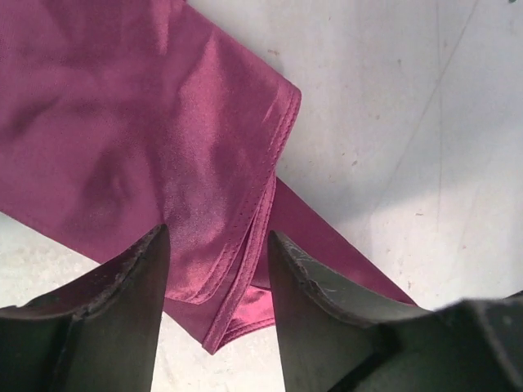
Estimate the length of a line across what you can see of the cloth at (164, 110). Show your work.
True size ≈ 13.5 cm
Opposite edges: (81, 253), (214, 25)
Size in the image = sqrt((214 - 81)^2 + (253 - 25)^2) = 264 px
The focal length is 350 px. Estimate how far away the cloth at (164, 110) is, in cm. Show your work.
Depth = focal length * true size / size in the image = 350 * 13.5 / 264 = 17.9 cm
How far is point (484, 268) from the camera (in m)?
0.299
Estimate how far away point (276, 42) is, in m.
0.194
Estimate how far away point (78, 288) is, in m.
0.085
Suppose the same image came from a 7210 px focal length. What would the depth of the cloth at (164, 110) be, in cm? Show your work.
Depth = focal length * true size / size in the image = 7210 * 13.5 / 264 = 368.7 cm
